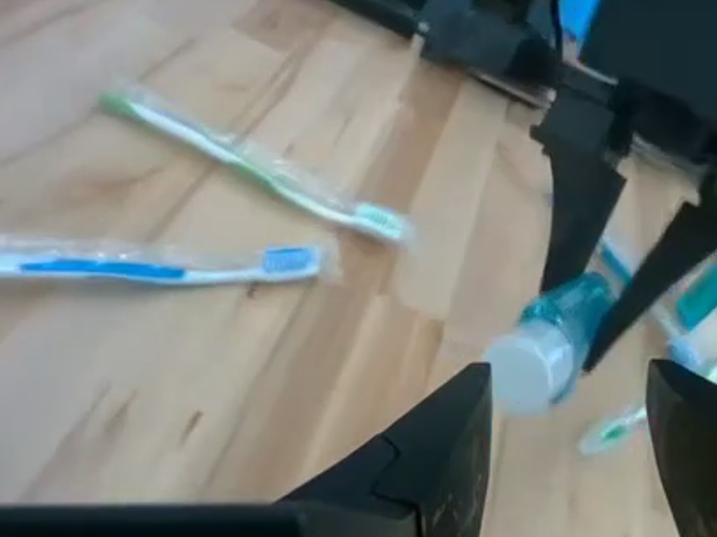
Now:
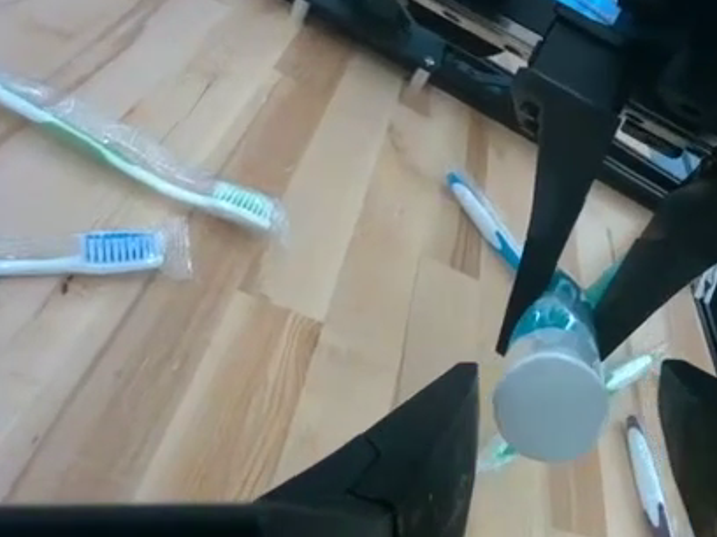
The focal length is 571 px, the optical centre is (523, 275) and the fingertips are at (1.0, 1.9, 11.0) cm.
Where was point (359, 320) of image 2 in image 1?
[475, 318]
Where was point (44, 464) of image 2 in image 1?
[244, 430]
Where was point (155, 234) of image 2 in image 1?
[314, 248]
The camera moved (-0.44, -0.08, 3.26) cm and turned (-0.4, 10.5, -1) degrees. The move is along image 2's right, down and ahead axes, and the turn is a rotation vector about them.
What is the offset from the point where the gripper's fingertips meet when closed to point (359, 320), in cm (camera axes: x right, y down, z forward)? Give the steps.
In image 1: (475, 318)
Lens distortion: small
With the camera's turn undone = (475, 318) rotated by (0.4, -10.5, 1) degrees = (366, 314)
Parallax in x = 366 − 359 = 7 px, too small to triangulate
Depth by eye ≈ 30.3 cm
Right of the camera = (x − centre x) × depth / focal length = (359 − 523) × 30.3 / 571 = -8.7 cm
Down from the camera = (y − centre y) × depth / focal length = (320 − 275) × 30.3 / 571 = 2.4 cm
From the fingertips = (right, down, depth) − fingertips = (-8.7, 2.4, 30.3) − (1.0, 1.9, 11.0) = (-9.7, 0.5, 19.3) cm
Between the fingers? no
